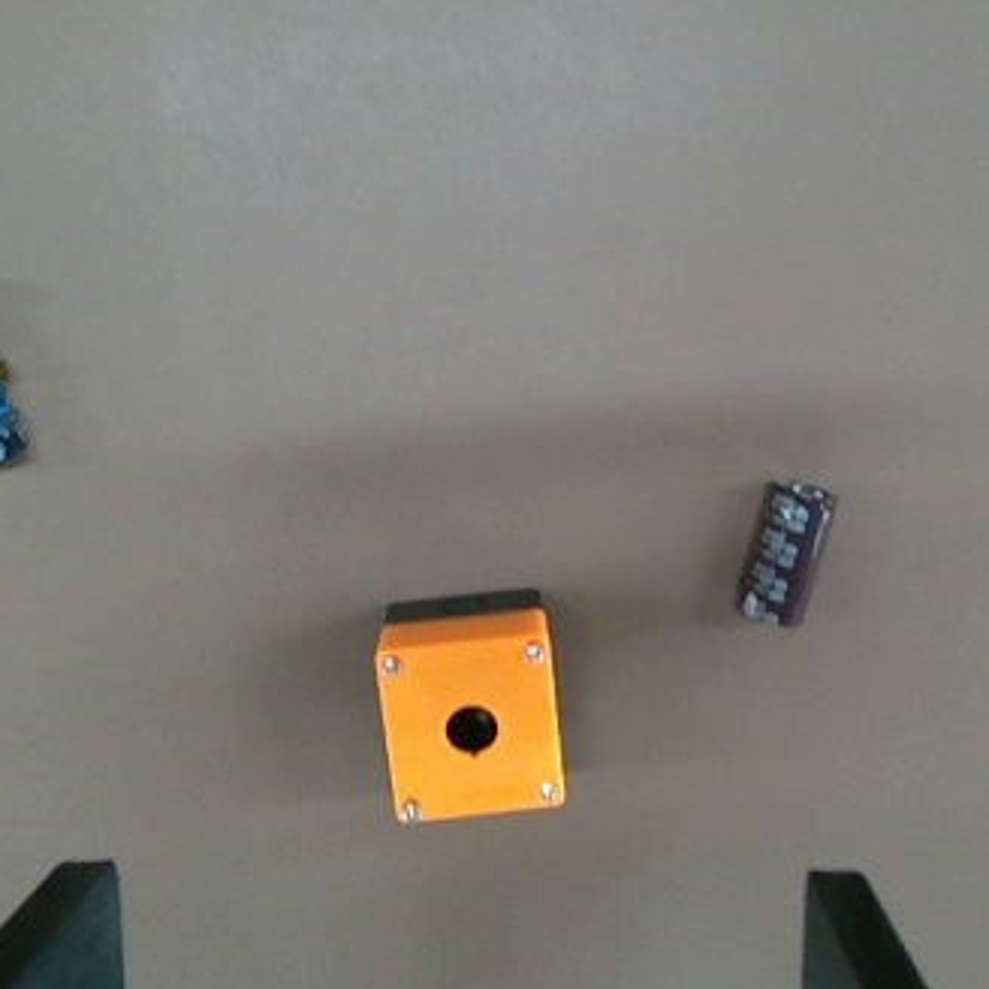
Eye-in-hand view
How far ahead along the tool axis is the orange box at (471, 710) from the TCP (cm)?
33.0
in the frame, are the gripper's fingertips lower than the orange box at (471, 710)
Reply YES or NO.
YES
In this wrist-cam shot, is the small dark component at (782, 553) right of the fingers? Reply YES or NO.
YES
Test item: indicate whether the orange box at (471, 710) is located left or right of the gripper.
left
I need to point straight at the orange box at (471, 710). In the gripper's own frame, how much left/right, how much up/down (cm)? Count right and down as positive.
-2.0, 8.0
